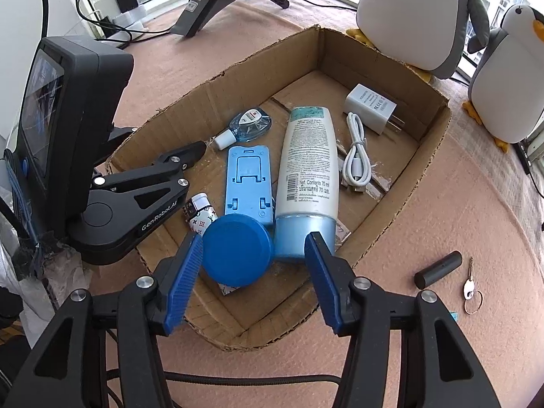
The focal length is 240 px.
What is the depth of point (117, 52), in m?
0.074
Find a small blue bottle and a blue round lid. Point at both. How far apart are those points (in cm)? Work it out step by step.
Small blue bottle: at (252, 123), depth ≈ 21.2 cm
Blue round lid: at (237, 245), depth ≈ 15.4 cm
Gap across the image ≈ 9.5 cm
Depth gap = 21.2 − 15.4 = 5.8 cm
Total distance = √(gap across the image² + depth gap²) = √(9.5² + 5.8²) = 11.1 cm
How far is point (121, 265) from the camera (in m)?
0.183
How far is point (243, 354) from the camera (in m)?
0.145
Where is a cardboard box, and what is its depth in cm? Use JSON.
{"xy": [316, 65], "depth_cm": 25.9}
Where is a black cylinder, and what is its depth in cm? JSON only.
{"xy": [438, 270], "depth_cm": 14.1}
